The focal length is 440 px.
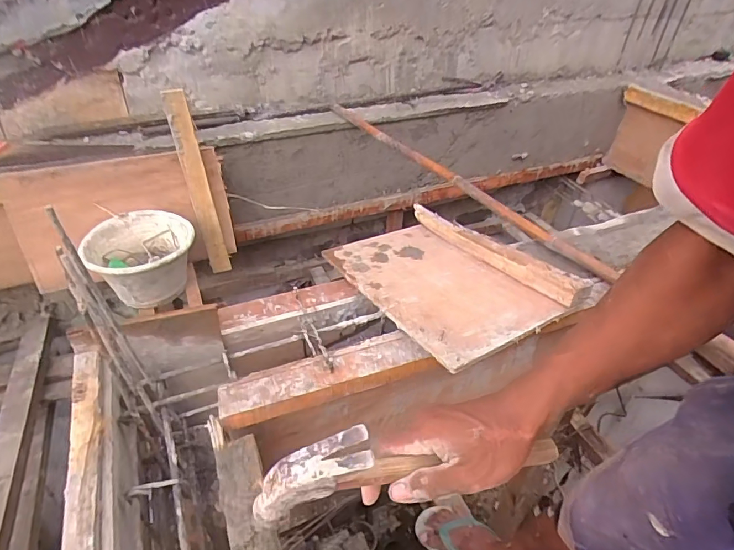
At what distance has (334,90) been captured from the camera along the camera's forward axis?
5.020ft

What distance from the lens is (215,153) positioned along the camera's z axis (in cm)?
123.8

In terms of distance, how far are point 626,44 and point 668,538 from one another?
205.0 centimetres

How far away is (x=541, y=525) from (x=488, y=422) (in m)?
0.659

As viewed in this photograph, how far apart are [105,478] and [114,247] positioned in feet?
2.515

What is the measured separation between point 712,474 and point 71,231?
4.479ft

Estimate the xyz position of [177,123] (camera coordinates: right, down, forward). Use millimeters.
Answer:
(-463, -371, 1078)

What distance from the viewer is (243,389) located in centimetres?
64.1

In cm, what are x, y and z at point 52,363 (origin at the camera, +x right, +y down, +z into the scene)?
(-97.5, 27.4, 136.9)

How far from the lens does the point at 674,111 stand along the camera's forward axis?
5.880 ft

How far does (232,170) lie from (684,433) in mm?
1242

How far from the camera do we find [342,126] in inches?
57.35

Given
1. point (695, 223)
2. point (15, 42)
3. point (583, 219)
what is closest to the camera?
point (695, 223)

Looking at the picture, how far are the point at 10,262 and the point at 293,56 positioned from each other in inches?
40.51

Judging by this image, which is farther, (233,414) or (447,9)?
(447,9)

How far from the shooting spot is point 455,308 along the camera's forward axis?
73.6cm

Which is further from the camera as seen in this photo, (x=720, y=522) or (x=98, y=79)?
(x=98, y=79)

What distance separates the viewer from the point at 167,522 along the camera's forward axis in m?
0.659

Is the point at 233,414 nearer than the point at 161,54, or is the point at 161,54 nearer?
the point at 233,414

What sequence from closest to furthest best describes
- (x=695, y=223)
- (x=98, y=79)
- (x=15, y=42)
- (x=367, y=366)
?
(x=695, y=223) < (x=367, y=366) < (x=15, y=42) < (x=98, y=79)

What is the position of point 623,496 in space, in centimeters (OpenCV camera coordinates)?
(36.7, 31.7, 63.0)

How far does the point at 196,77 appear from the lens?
4.471ft

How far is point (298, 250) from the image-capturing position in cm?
183.0
